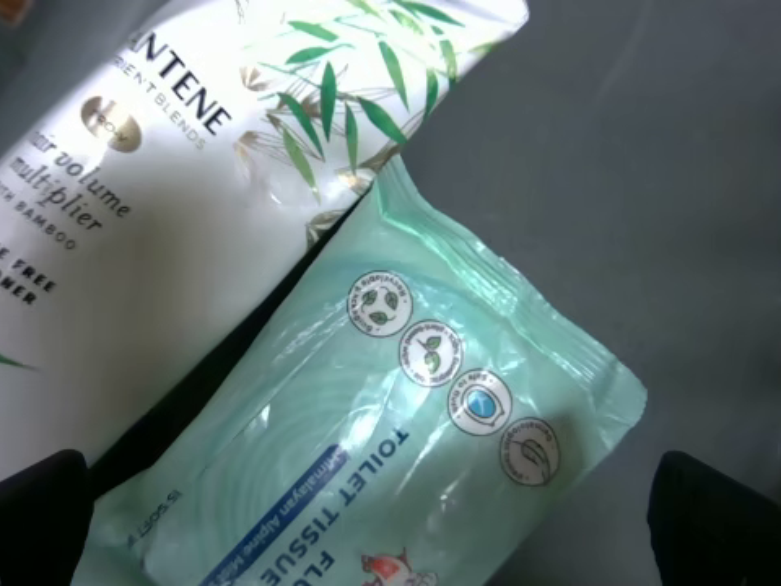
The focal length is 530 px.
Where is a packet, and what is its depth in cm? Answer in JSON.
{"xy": [145, 214], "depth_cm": 10.2}
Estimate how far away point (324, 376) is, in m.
0.10
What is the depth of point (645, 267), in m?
0.14
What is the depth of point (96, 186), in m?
0.10
